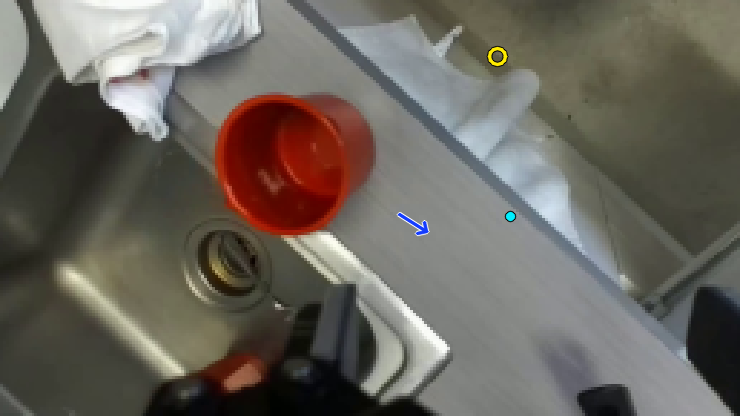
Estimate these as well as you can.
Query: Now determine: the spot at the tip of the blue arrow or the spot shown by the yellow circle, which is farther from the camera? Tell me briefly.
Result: It's the spot shown by the yellow circle.
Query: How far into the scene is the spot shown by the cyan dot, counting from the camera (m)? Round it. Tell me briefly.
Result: Roughly 0.43 meters from the viewpoint.
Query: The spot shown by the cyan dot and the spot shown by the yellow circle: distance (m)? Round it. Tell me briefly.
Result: Somewhere around 0.97 meters.
